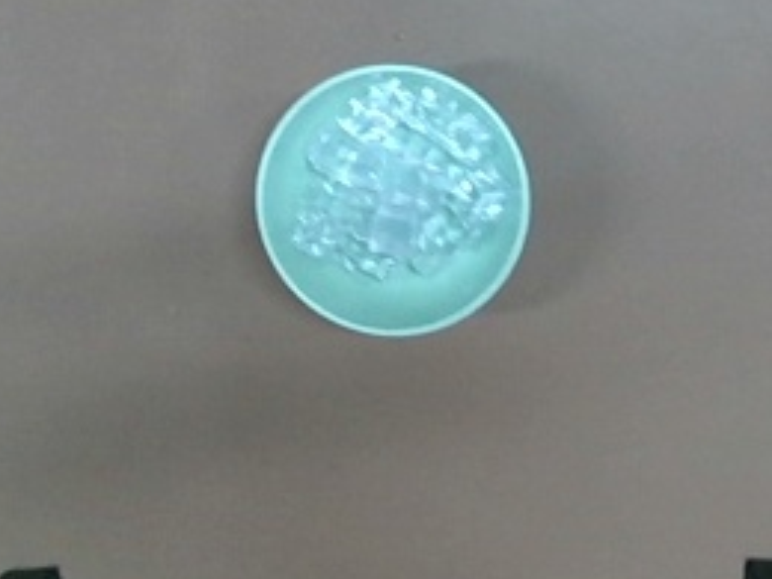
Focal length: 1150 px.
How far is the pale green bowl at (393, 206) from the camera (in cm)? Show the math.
Real size ≈ 13.6 cm
Edge pixels: (253, 201), (530, 201)
Size in the image = 530 − 253 = 277 px
Distance = focal length × real size / size in the image = 1150 × 13.6 / 277 = 56.5 cm
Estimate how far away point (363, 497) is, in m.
0.635
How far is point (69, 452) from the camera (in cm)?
63.8
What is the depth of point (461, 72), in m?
0.607
